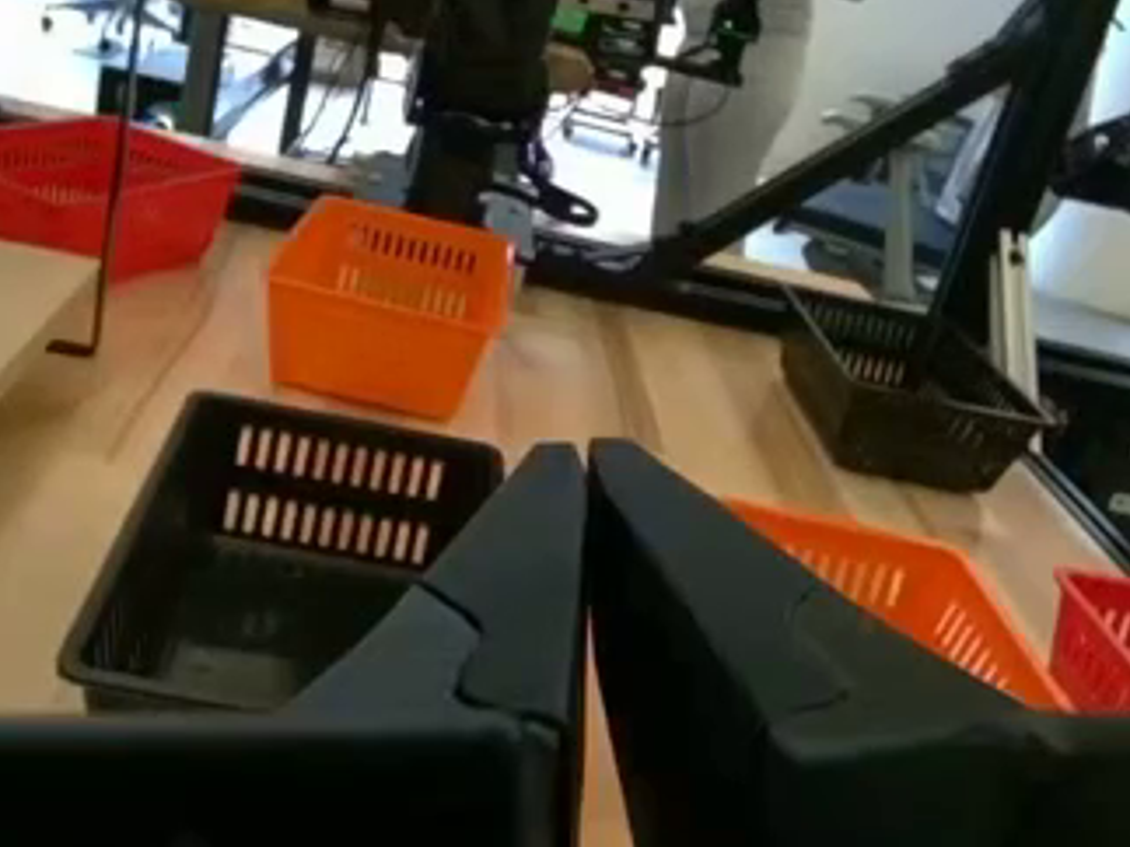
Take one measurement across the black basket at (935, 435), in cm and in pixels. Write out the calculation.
Actual size ≈ 14.7 cm
Edge pixels: (783, 371), (1047, 426)
Apparent size = √((1047 - 783)² + (426 - 371)²) = 270 px
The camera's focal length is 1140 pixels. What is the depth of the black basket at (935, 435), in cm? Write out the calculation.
Depth = focal length · actual size / apparent size = 1140 · 14.7 / 270 = 62.1 cm
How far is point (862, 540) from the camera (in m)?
0.412
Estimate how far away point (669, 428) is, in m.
0.600
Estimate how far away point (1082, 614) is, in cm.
39.6
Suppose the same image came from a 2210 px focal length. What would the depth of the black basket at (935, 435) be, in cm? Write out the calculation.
Depth = focal length · actual size / apparent size = 2210 · 14.7 / 270 = 120.3 cm
